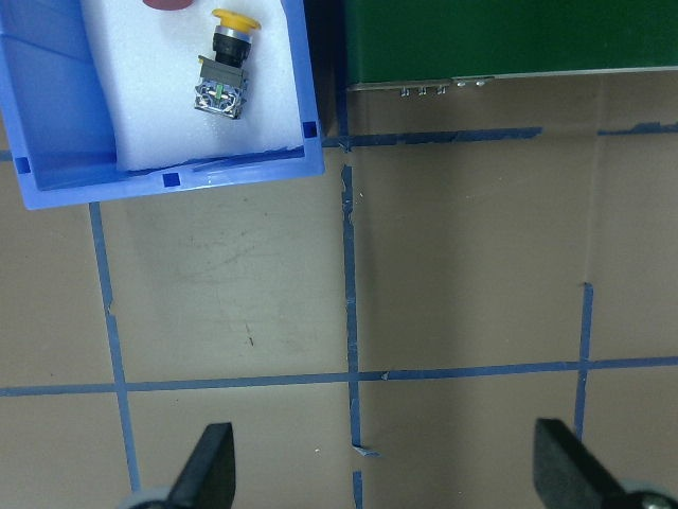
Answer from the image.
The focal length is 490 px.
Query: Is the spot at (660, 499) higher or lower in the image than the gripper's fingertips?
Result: Lower
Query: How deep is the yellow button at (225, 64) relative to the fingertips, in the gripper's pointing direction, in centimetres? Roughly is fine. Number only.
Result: 25
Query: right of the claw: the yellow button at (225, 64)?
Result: No
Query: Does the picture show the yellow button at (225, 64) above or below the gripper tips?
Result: Above
